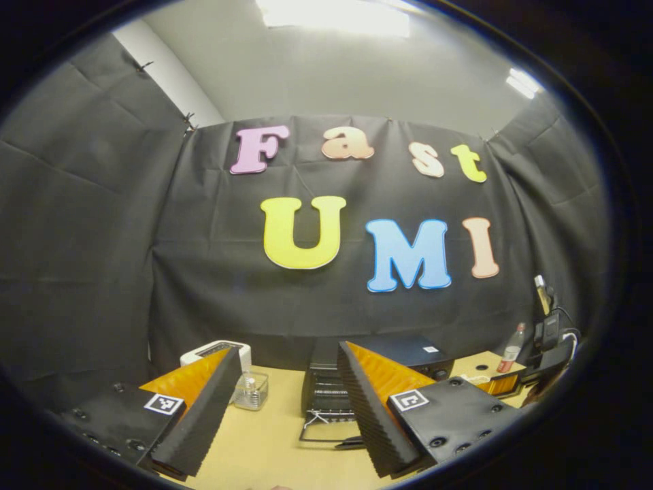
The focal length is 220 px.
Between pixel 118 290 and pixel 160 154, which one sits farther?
pixel 160 154

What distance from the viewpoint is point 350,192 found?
3.079 ft

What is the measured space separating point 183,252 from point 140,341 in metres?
0.48

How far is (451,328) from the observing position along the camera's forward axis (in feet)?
2.48

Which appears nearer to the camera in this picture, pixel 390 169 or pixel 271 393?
pixel 271 393

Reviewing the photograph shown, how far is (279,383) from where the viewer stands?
1.935ft

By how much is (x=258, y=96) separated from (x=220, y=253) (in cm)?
232.2

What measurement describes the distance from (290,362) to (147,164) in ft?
3.92

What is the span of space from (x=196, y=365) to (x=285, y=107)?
110.85 inches

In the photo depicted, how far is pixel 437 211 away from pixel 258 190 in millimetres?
838

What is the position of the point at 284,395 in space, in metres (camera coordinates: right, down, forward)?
(-0.099, 0.526, 0.510)

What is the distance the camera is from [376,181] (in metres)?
0.96

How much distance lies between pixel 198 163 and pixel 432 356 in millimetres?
1346

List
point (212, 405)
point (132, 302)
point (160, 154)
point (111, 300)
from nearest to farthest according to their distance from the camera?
point (212, 405), point (111, 300), point (132, 302), point (160, 154)

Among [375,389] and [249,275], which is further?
[249,275]

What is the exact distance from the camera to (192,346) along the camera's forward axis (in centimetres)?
68.4

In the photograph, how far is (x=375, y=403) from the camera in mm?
69

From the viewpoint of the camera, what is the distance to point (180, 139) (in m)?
0.94

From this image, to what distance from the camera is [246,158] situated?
3.276 feet

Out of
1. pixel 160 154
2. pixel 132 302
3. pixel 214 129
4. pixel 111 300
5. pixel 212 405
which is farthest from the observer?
pixel 214 129

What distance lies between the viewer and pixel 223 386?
88mm

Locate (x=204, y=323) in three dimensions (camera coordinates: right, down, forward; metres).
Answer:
(-0.479, 0.366, 0.723)

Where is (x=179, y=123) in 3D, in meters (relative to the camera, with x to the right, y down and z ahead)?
(-0.878, -0.912, 0.947)
